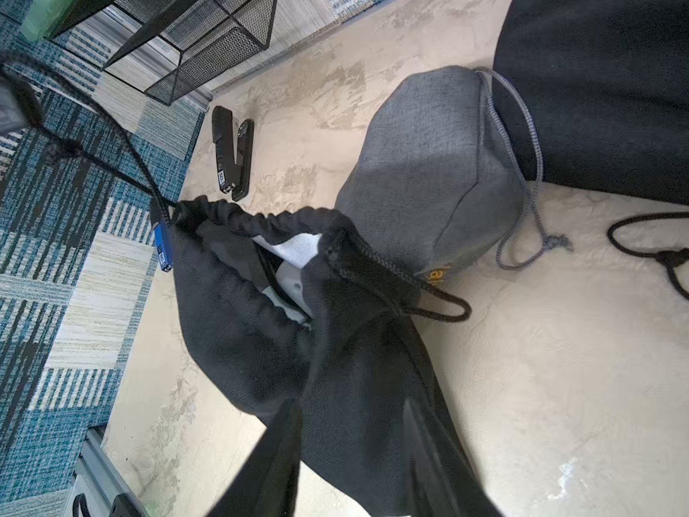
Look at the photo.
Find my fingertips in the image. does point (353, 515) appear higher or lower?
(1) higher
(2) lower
2
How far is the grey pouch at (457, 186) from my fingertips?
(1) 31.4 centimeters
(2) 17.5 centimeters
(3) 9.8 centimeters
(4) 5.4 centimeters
2
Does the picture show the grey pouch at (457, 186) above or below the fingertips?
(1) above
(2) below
1
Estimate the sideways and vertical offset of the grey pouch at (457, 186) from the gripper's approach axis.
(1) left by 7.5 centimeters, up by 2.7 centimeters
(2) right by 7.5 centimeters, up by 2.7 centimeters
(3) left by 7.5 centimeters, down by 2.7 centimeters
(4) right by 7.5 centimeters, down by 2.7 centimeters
2
